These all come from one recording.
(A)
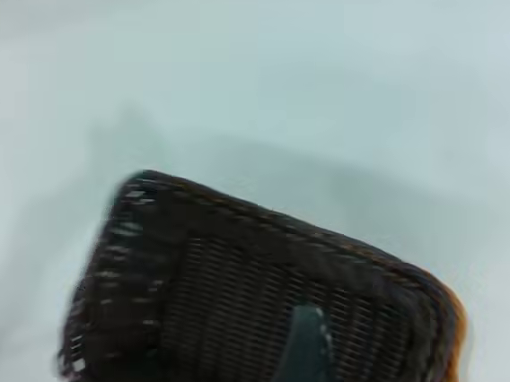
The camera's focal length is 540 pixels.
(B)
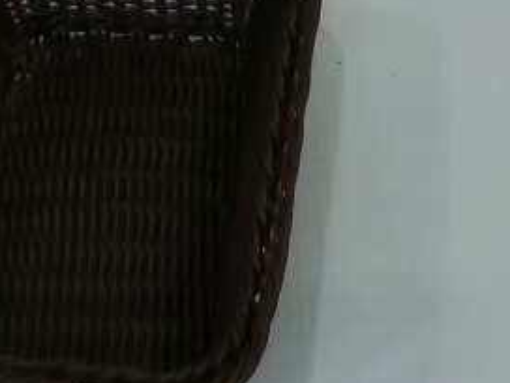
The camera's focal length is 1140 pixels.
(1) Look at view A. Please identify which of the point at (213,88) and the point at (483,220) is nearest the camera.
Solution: the point at (483,220)
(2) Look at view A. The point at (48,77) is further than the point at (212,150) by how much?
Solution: 0.147 m
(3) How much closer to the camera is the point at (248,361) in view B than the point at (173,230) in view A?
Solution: 0.138 m
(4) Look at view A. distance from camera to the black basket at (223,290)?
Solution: 0.558 m
